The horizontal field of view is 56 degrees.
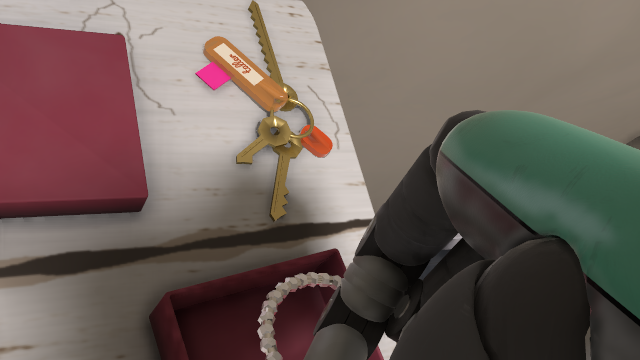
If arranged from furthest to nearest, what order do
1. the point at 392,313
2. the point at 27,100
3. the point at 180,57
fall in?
the point at 180,57, the point at 27,100, the point at 392,313

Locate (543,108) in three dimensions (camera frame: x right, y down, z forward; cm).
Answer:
(29.5, -9.4, 80.2)

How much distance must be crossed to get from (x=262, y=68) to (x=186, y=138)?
7.3 centimetres

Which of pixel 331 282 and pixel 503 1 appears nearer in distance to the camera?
pixel 331 282

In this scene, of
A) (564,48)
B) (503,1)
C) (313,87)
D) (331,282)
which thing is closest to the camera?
(331,282)

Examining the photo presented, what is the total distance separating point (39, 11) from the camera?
0.310 metres

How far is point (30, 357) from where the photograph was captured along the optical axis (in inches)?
9.25

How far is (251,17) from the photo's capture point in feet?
1.222

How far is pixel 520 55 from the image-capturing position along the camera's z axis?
66.1 centimetres

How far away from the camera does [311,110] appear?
0.359 meters

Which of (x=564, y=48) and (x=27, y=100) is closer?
(x=27, y=100)

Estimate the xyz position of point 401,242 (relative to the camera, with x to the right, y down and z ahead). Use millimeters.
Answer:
(25, 19, 188)

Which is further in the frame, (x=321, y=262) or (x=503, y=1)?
(x=503, y=1)

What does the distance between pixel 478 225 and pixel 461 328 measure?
0.103ft

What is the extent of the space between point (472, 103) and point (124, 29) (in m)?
0.502

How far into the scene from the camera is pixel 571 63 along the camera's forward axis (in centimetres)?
70.7

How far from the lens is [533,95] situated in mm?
759

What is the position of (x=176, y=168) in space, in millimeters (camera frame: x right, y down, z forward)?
(-71, -6, 302)

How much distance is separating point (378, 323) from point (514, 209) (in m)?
0.103

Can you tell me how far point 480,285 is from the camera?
0.330 ft

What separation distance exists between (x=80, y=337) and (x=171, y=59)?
15.6 centimetres

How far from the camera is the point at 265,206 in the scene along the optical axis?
0.314 m

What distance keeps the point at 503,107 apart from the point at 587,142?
2.258 ft
